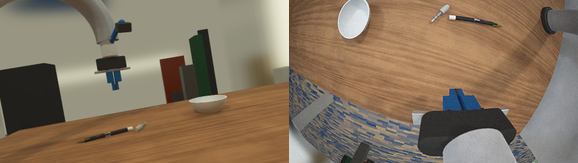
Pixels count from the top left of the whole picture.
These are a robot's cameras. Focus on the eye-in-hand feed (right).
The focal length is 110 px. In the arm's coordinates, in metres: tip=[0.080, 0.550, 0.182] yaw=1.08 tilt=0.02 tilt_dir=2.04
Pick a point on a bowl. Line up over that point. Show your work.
Bowl: at (353, 18)
Going straight down, the gripper lands at: (447, 72)
Gap right in the image: about -0.225 m
Gap up in the image: about 0.146 m
Image right, in the arm's axes = (cos(yaw), sin(yaw)) = (cos(1.08), sin(1.08)) = (0.471, 0.882)
Image up, in the arm's axes = (-sin(yaw), cos(yaw)) = (-0.882, 0.471)
Move = gap right * image right + gap up * image up = -0.225 * (0.471, 0.882) + 0.146 * (-0.882, 0.471) = (-0.235, -0.130) m
Target = tip + move = (0.080, 0.550) + (-0.235, -0.130) = (-0.155, 0.420) m
Distance to move = sqrt((-0.235)^2 + (-0.130)^2) = 0.269 m
Lined up already (within 0.02 m)? 0.269 >= 0.02, so no
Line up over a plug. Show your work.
Plug: at (440, 12)
Going straight down, the gripper lands at: (447, 72)
Gap right in the image: about -0.017 m
Gap up in the image: about 0.131 m
Image right, in the arm's axes = (cos(yaw), sin(yaw)) = (cos(1.08), sin(1.08)) = (0.471, 0.882)
Image up, in the arm's axes = (-sin(yaw), cos(yaw)) = (-0.882, 0.471)
Move = gap right * image right + gap up * image up = -0.017 * (0.471, 0.882) + 0.131 * (-0.882, 0.471) = (-0.124, 0.047) m
Target = tip + move = (0.080, 0.550) + (-0.124, 0.047) = (-0.044, 0.597) m
Distance to move = sqrt((-0.124)^2 + 0.047^2) = 0.133 m
Lined up already (within 0.02 m)? 0.133 >= 0.02, so no
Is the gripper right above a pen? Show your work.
Pen: at (474, 20)
Going straight down, the gripper lands at: (447, 72)
Gap right in the image: about 0.054 m
Gap up in the image: about 0.118 m
Image right, in the arm's axes = (cos(yaw), sin(yaw)) = (cos(1.08), sin(1.08)) = (0.471, 0.882)
Image up, in the arm's axes = (-sin(yaw), cos(yaw)) = (-0.882, 0.471)
Move = gap right * image right + gap up * image up = 0.054 * (0.471, 0.882) + 0.118 * (-0.882, 0.471) = (-0.079, 0.103) m
Target = tip + move = (0.080, 0.550) + (-0.079, 0.103) = (0.001, 0.653) m
Distance to move = sqrt((-0.079)^2 + 0.103^2) = 0.130 m
Lined up (within 0.02 m)? 0.130 >= 0.02, so no
